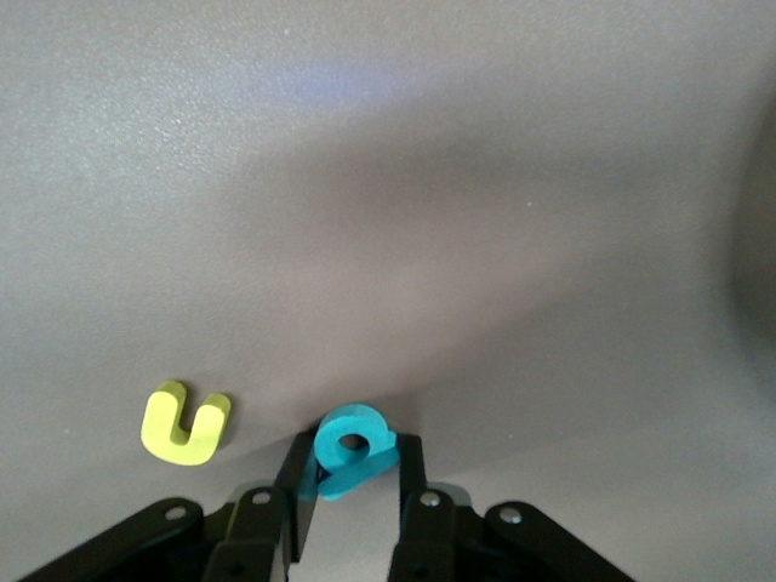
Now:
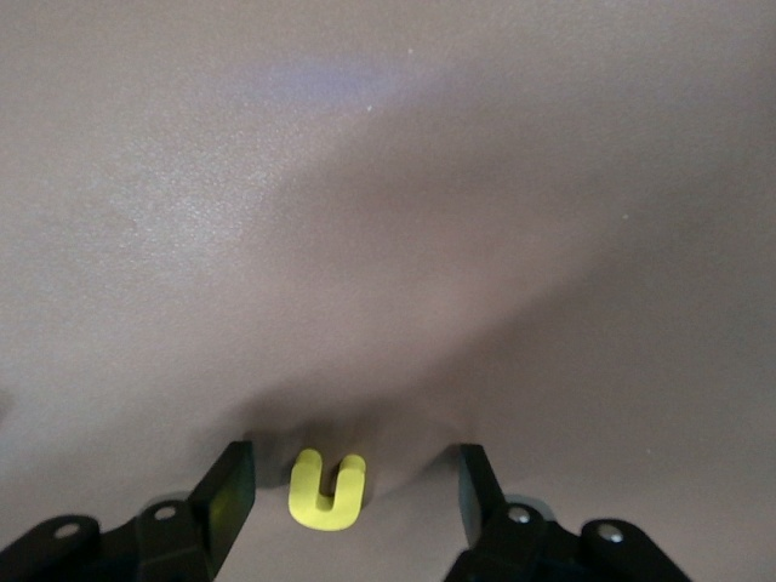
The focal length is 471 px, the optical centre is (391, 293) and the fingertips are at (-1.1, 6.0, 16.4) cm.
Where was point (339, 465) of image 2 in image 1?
[203, 401]
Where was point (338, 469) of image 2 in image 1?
[200, 405]
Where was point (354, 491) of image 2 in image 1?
[212, 429]
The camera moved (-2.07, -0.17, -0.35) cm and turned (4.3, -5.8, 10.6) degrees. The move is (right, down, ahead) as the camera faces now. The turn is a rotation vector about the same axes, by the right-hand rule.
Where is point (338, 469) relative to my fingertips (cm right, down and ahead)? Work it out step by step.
Match in image 1: (200, 405)
Lens distortion: small
Corrected for the turn = (200, 405) rotated by (-4.3, 5.8, -10.6) degrees = (276, 467)
Shift in x = 276 − 338 = -62 px
Pixels from centre = 276 − 391 = -115 px
Depth = (focal length × move right − pixels from centre × move ahead) ÷ shift = (471 × (-2.07) − (-115) × (-0.35)) ÷ (-62) = (-974.97 − 40.25) ÷ (-62) = -1015.22 ÷ (-62) = 16.4 cm
Right of the camera = (x − centre x) × depth ÷ focal length = (338 − 391) × 16.4 ÷ 471 = -1.8 cm
Down from the camera = (y − centre y) × depth ÷ focal length = (469 − 293) × 16.4 ÷ 471 = 6.1 cm
From the fingertips = (right, down, depth) − fingertips = (-1.8, 6.1, 16.4) − (-1.1, 6.0, 16.4) = (-0.7, 0.1, 0.0) cm
Would the fingertips close on that exact spot? yes
